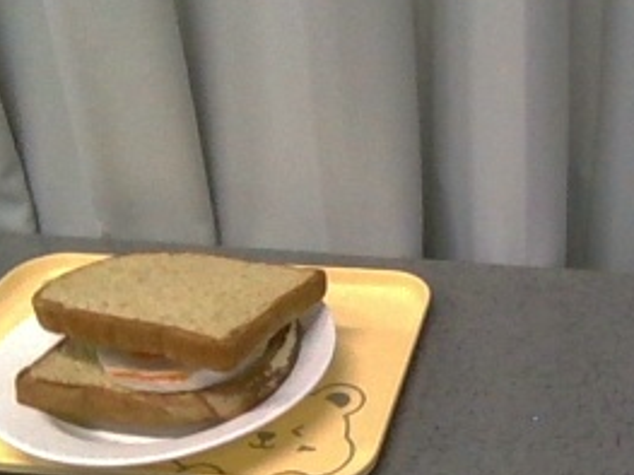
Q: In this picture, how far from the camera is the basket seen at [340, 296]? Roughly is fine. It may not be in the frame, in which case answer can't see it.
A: can't see it
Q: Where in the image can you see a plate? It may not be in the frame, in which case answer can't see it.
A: [27, 425]
